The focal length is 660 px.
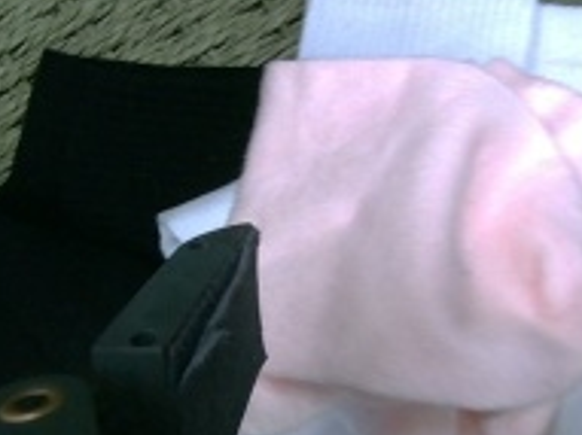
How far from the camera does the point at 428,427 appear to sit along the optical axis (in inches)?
5.66

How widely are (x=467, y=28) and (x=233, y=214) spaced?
3.55 inches

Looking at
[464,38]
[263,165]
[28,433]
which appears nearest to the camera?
[28,433]

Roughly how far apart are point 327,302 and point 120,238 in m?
0.079

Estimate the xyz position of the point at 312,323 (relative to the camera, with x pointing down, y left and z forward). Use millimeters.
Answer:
(22, -5, 138)

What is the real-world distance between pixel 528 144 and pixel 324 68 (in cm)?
5.3

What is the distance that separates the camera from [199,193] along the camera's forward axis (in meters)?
0.197

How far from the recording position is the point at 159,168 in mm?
198

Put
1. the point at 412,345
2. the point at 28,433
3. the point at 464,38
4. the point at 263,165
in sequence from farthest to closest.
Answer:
1. the point at 464,38
2. the point at 263,165
3. the point at 412,345
4. the point at 28,433

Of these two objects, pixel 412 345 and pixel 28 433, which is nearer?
pixel 28 433

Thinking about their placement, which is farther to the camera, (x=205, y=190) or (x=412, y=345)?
(x=205, y=190)

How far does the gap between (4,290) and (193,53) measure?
0.287 ft

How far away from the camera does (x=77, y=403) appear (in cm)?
6.9

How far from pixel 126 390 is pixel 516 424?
0.344 ft

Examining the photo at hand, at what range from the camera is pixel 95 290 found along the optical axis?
18.4 centimetres

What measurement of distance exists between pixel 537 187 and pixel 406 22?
81 millimetres

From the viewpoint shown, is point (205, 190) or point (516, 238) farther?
point (205, 190)

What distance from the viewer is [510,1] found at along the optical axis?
19.2 centimetres

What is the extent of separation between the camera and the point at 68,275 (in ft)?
0.600

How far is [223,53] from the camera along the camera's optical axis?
0.696ft

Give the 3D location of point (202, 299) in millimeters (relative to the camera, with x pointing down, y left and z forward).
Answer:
(10, 10, 82)

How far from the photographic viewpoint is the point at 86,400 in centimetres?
6.9

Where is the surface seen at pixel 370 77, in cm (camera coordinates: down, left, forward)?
(-3.3, -1.9, 15.7)
